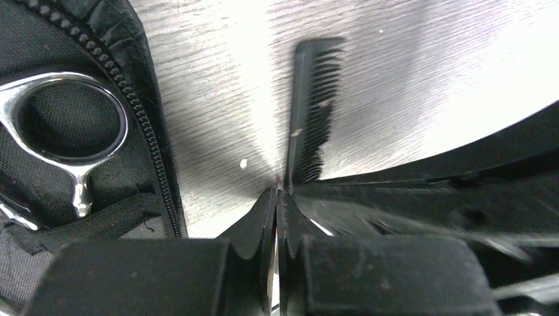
Compared with the jaws, the scissors at (16,90) is off to the left.
